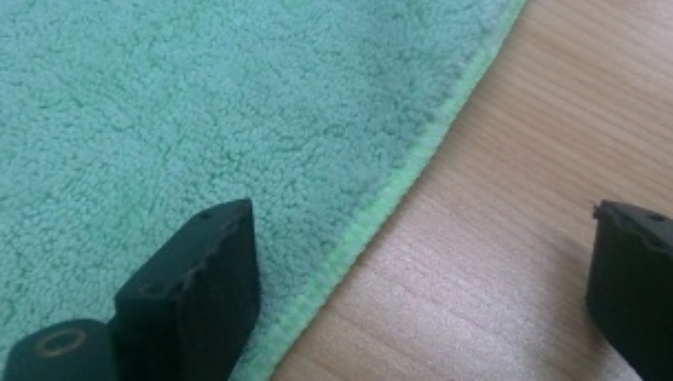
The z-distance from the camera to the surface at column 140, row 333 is 63 millimeters.
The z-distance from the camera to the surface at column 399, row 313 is 101 millimeters.
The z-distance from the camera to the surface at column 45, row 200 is 102 millimeters.
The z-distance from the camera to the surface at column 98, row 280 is 94 millimeters.
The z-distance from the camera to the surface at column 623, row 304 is 75 millimeters.
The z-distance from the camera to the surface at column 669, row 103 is 116 millimeters.
